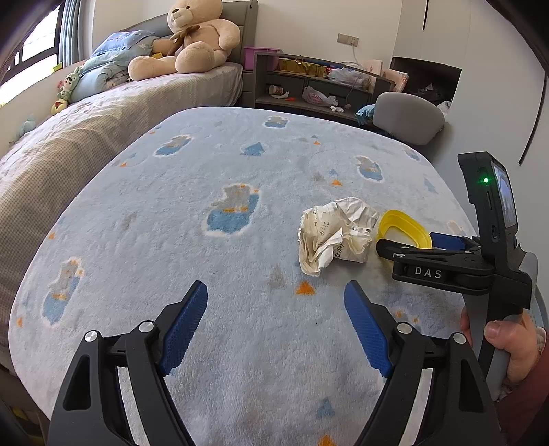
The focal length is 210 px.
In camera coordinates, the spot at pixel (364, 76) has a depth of 109 cm.
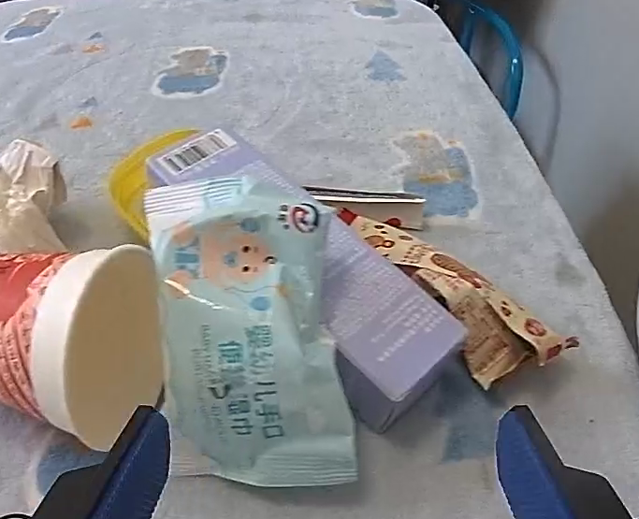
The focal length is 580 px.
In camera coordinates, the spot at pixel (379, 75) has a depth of 42 cm.
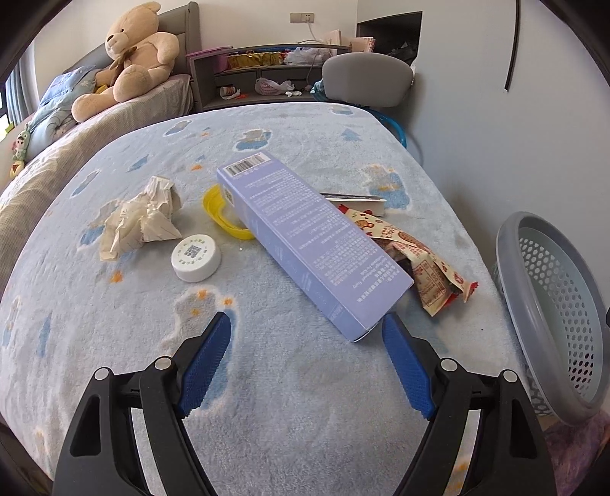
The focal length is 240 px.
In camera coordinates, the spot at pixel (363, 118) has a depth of 39 cm.
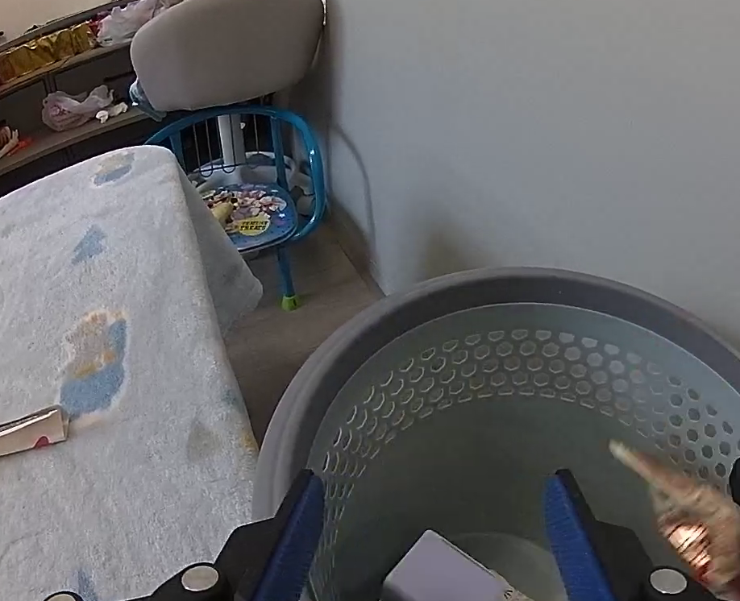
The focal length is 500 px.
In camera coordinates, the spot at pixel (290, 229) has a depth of 87 cm.
